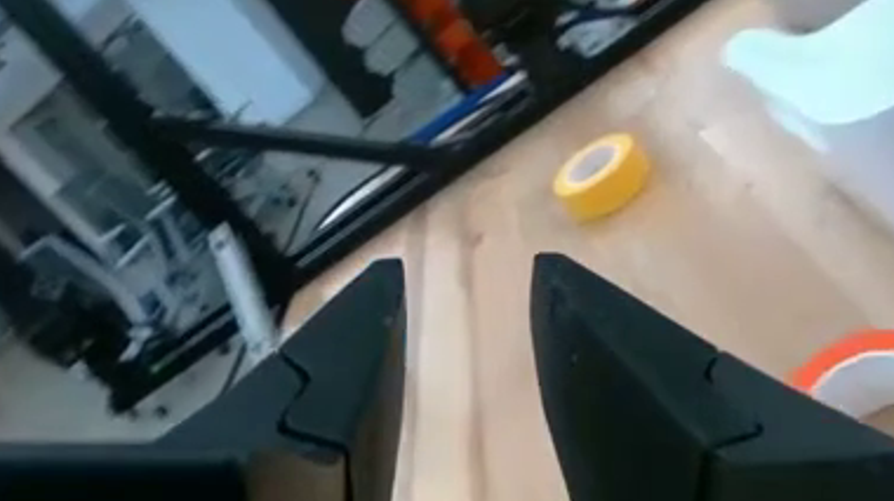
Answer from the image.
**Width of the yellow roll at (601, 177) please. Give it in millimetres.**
about 61 mm

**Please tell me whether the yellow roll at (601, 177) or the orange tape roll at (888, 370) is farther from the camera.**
the yellow roll

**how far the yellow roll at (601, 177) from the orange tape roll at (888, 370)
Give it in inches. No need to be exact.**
about 10 in

